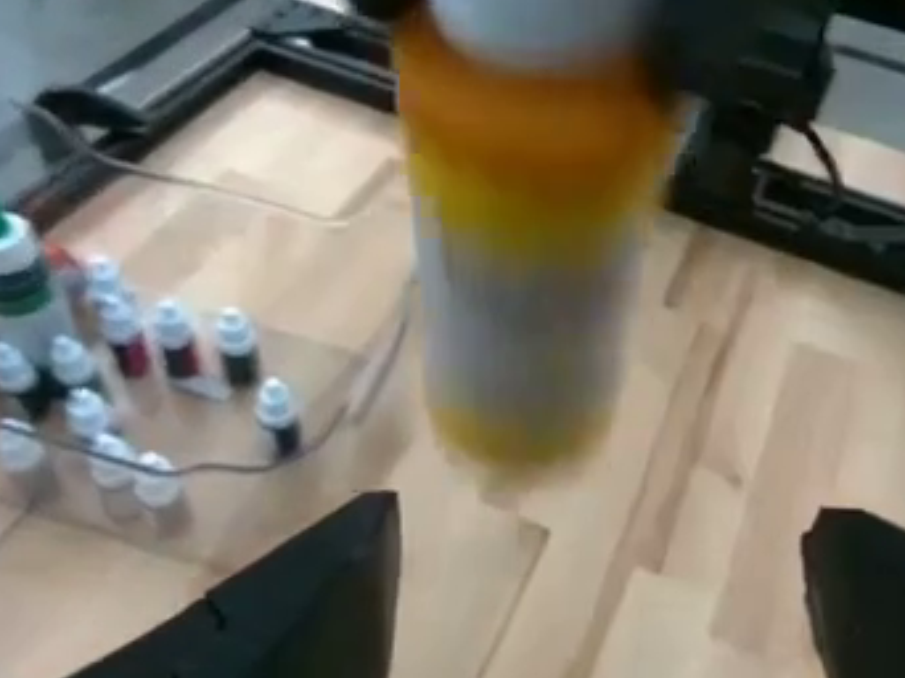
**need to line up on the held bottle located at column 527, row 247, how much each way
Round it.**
1cm to the left, 4cm up

